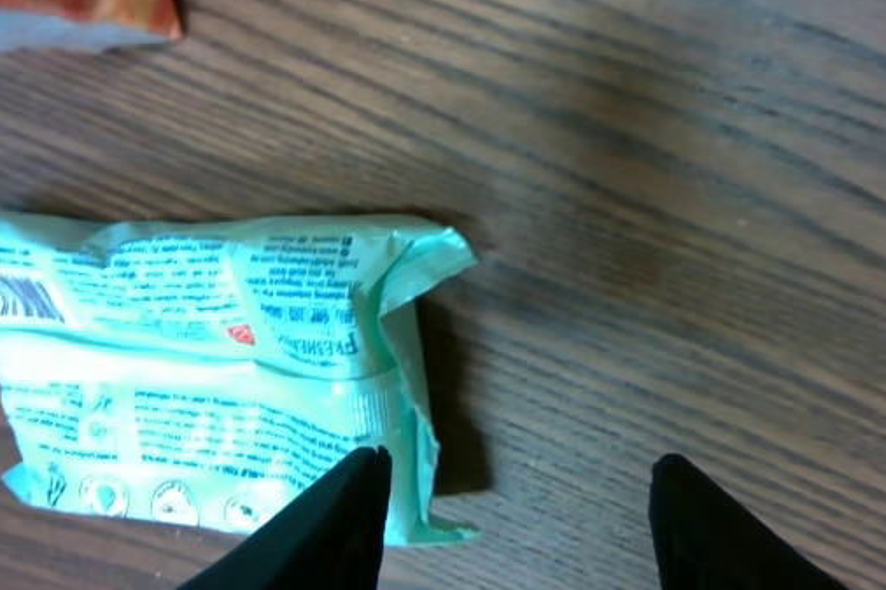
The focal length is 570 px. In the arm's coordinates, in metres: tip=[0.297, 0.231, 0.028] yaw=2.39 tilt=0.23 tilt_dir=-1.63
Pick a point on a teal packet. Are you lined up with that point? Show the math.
Teal packet: at (205, 351)
Spot straight below the gripper: (545, 387)
Gap right in the image ≈ -0.070 m
Gap up in the image ≈ 0.012 m
Image right, in the arm's axes = (cos(yaw), sin(yaw)) = (cos(2.39), sin(2.39)) = (-0.731, 0.683)
Image up, in the arm's axes = (-sin(yaw), cos(yaw)) = (-0.683, -0.731)
Move = gap right * image right + gap up * image up = -0.070 * (-0.731, 0.683) + 0.012 * (-0.683, -0.731) = (0.043, -0.057) m
Target = tip + move = (0.297, 0.231) + (0.043, -0.057) = (0.340, 0.174) m
Length of the move = sqrt(0.043^2 + (-0.057)^2) = 0.071 m
Lined up (within 0.02 m)? 0.071 >= 0.02, so no
